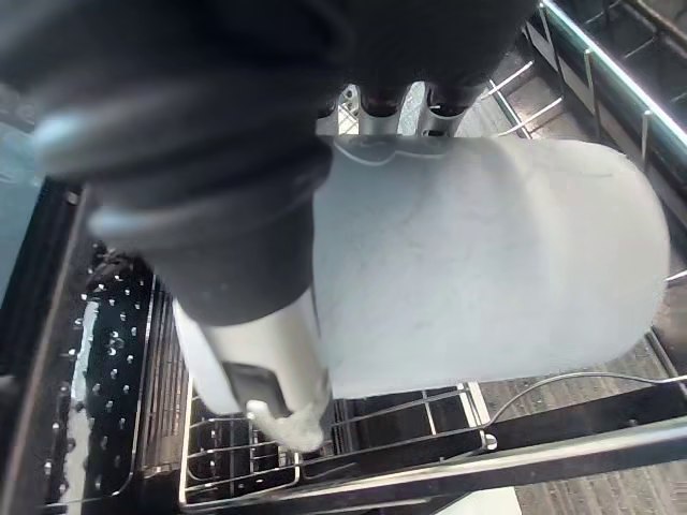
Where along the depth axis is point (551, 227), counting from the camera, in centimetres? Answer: About 9 centimetres.
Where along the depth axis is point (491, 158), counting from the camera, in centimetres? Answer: About 10 centimetres.
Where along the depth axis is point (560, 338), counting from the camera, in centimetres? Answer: About 10 centimetres.
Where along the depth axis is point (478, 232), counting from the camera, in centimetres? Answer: About 9 centimetres.
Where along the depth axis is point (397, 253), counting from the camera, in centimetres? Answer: About 9 centimetres.
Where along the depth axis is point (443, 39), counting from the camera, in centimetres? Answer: About 7 centimetres.
